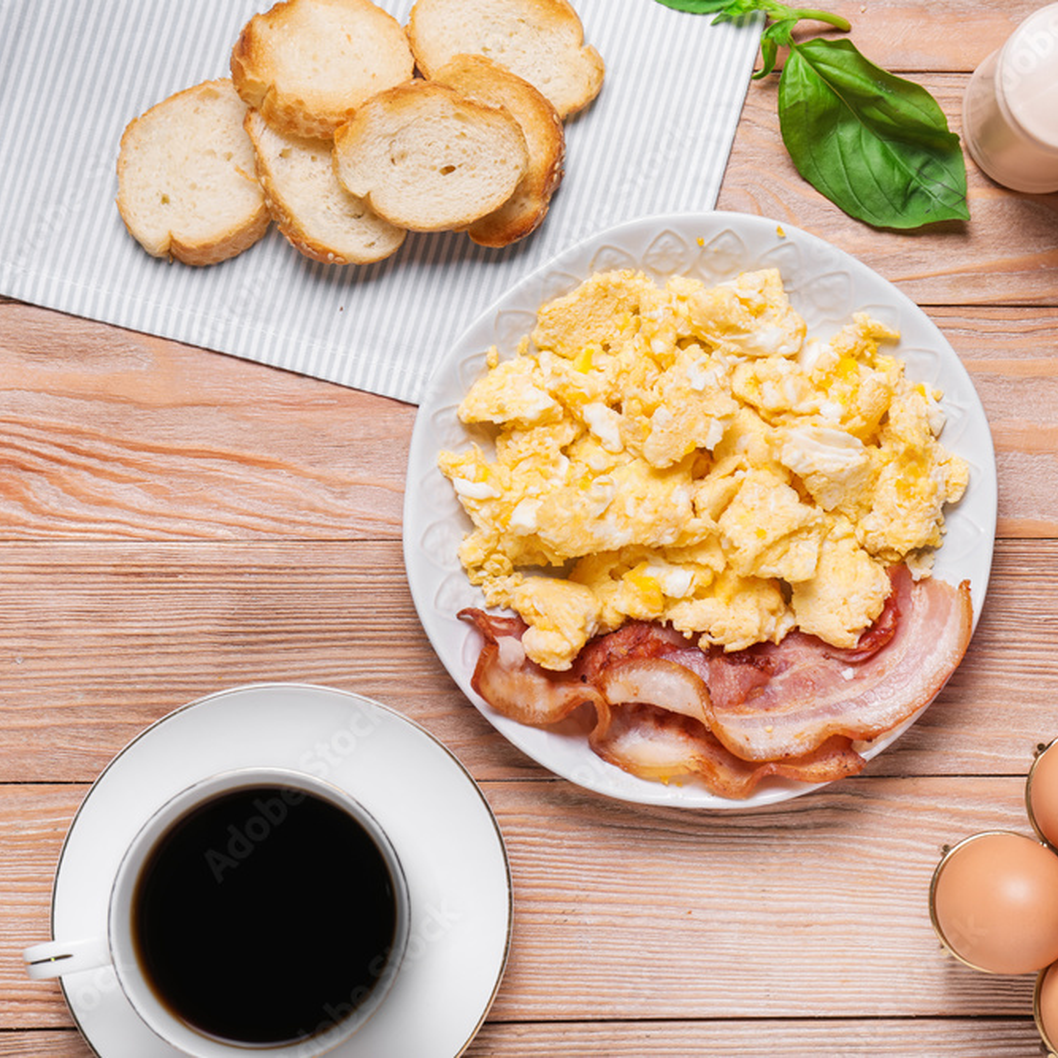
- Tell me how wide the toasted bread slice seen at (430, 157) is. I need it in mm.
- 63 mm.
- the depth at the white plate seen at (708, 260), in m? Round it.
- 0.44 m.
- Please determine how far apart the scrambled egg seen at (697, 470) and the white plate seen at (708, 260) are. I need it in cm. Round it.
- 7 cm.
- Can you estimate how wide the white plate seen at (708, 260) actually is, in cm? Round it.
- 19 cm.
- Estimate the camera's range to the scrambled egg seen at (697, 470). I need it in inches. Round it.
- 17 in.
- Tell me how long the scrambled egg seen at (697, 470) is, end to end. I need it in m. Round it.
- 0.17 m.
